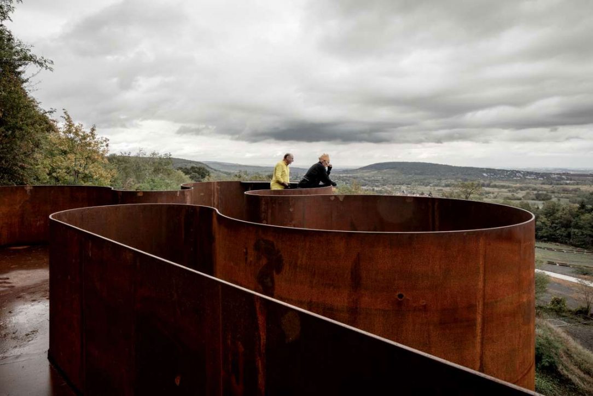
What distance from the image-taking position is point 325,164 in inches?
409

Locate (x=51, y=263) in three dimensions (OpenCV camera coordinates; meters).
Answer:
(-2.64, 0.70, 4.22)

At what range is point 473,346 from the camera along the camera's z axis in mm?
3781

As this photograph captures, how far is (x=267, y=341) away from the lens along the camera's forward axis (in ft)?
6.70

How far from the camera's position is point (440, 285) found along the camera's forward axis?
12.1 feet

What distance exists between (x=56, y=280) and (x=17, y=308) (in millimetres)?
2501

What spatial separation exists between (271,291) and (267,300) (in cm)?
218

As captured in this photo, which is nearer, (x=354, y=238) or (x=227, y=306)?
(x=227, y=306)

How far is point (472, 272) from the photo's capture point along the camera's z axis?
3744 millimetres

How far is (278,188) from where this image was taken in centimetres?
1050

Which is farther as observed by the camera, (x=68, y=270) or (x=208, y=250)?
(x=208, y=250)

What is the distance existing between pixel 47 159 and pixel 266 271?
69.0ft

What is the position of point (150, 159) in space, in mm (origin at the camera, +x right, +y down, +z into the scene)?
(-13344, -3555, 35844)

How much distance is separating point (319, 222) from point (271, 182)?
2.79 metres

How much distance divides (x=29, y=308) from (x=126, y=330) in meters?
3.90

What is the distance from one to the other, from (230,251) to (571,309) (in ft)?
181

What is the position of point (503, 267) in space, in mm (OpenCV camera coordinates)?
(2075, 691, 3924)

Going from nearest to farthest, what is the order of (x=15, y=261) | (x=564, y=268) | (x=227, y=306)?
(x=227, y=306), (x=15, y=261), (x=564, y=268)

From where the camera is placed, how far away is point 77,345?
369 cm

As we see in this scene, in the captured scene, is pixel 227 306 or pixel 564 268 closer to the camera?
pixel 227 306

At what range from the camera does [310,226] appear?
8.05 metres

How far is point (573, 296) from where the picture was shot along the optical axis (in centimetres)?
5216

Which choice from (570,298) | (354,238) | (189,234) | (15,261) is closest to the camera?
(354,238)
